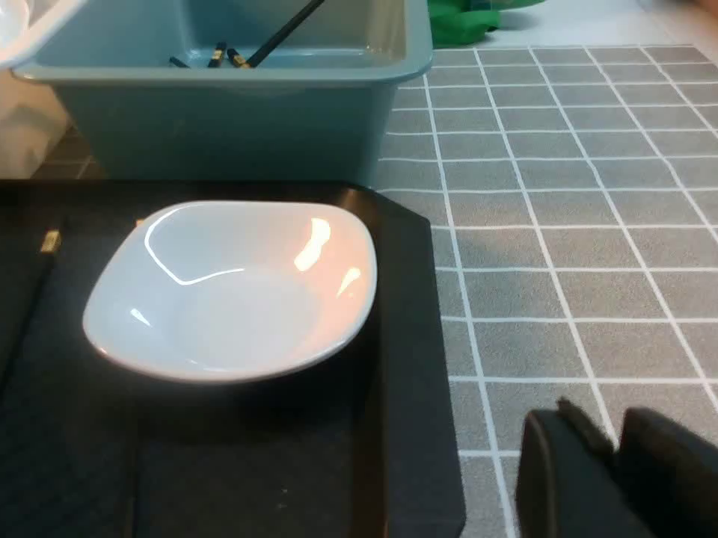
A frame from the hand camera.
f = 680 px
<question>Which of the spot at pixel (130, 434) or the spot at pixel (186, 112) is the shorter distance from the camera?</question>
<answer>The spot at pixel (130, 434), it seems.</answer>
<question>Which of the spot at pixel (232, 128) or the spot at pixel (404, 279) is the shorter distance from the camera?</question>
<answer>The spot at pixel (404, 279), it seems.</answer>
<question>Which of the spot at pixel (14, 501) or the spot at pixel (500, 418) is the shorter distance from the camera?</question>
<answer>The spot at pixel (14, 501), it seems.</answer>
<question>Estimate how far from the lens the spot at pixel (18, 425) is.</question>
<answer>It's 29.4 cm away.</answer>
